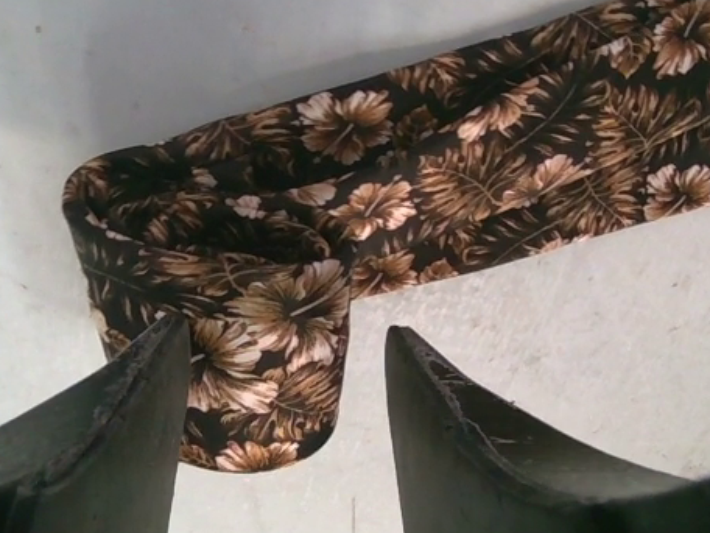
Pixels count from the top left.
Say how far the tool tip is from the fabric seen at (664, 105). (Unit: cm)
=> The fingertips are 12.6 cm from the fabric seen at (664, 105).
